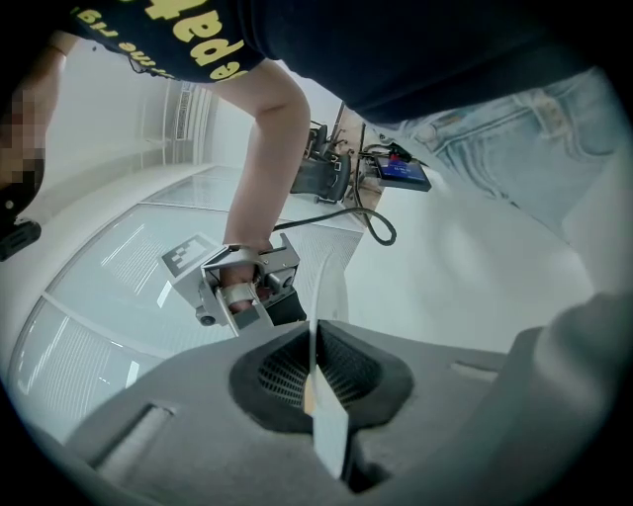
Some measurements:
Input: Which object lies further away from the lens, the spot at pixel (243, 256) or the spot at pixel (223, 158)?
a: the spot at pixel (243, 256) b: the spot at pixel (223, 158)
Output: b
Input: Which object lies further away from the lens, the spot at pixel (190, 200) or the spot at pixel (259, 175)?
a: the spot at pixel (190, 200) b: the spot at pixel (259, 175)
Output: a
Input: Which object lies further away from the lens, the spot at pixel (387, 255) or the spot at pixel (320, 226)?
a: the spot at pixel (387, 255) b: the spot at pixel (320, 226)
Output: b
